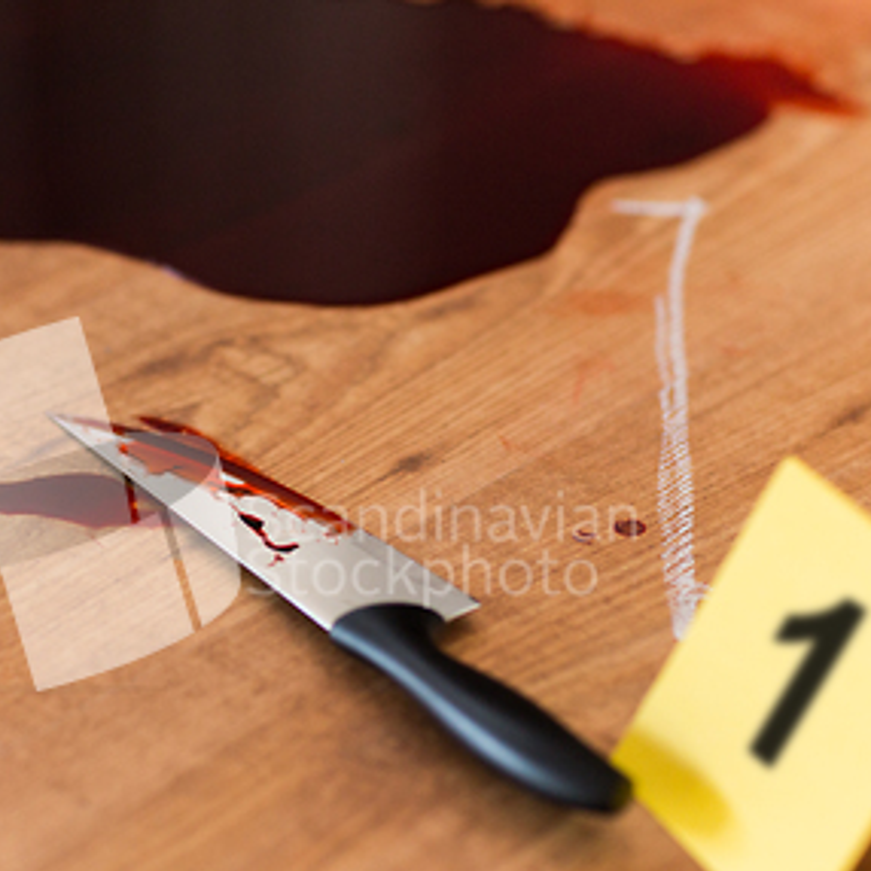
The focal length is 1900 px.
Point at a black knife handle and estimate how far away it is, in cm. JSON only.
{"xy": [482, 708], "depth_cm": 63.1}
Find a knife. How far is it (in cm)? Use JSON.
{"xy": [357, 598], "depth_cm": 68.8}
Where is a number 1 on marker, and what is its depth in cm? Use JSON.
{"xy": [808, 671], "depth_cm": 57.1}
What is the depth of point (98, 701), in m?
0.68
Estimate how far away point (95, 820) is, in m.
0.64
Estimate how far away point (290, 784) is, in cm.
64.7
